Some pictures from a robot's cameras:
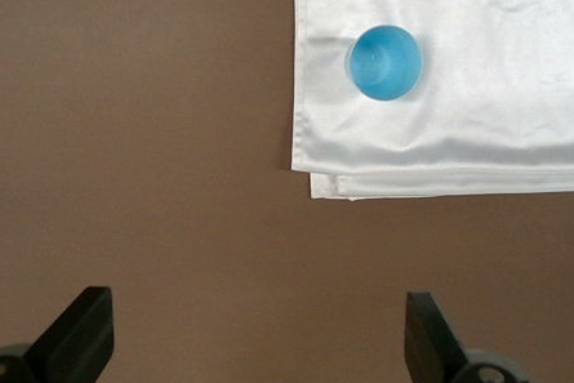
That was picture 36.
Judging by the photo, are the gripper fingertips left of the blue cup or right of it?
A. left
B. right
A. left

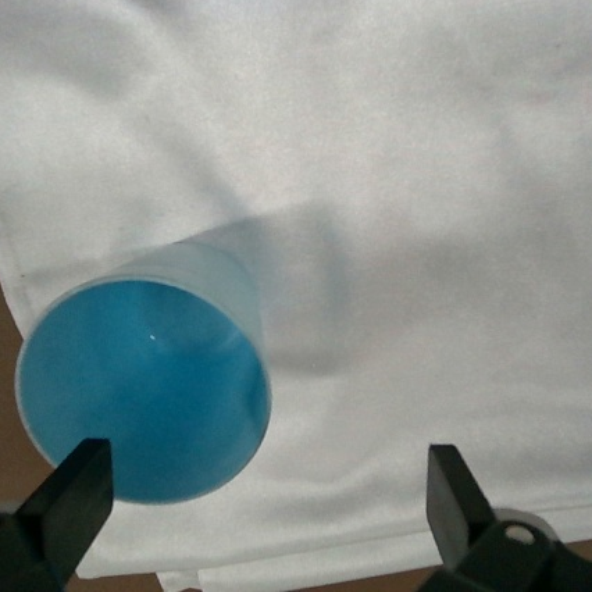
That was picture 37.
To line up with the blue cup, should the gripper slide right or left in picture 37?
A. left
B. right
A. left

